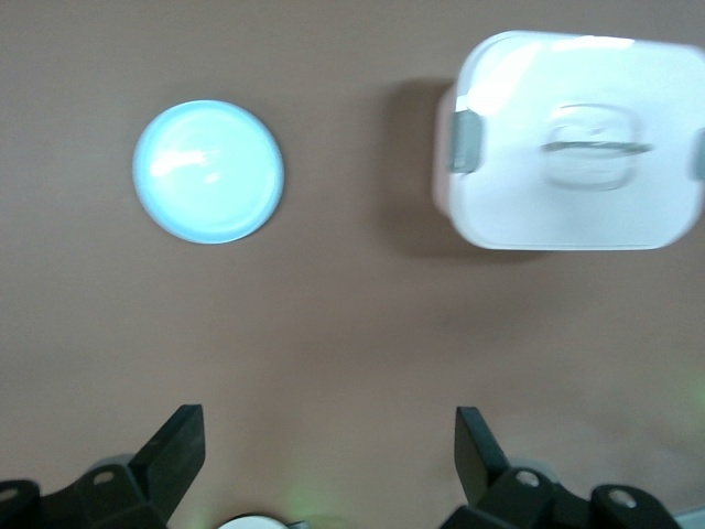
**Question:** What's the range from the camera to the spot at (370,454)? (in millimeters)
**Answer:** Its depth is about 713 millimeters.

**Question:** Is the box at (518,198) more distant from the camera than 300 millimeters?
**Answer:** Yes

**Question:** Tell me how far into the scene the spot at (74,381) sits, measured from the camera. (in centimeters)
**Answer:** Roughly 61.1 centimeters.

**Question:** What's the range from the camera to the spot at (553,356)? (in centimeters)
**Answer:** About 72.7 centimeters.

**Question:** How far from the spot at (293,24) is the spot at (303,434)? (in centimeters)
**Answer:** approx 60.1 centimeters

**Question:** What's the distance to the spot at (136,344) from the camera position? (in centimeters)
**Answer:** It's roughly 61.3 centimeters from the lens.

